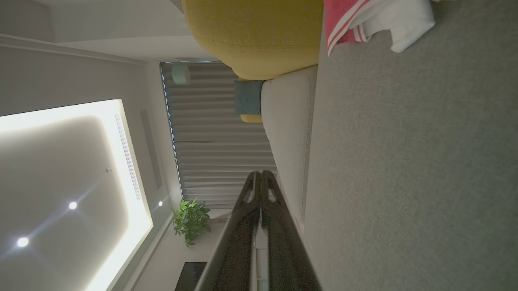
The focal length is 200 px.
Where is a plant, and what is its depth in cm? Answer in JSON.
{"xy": [191, 216], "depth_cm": 357.8}
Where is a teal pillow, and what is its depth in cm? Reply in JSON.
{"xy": [243, 91], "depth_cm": 274.5}
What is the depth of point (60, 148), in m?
2.018
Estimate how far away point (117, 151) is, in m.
2.934
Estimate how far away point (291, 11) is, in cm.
43.9
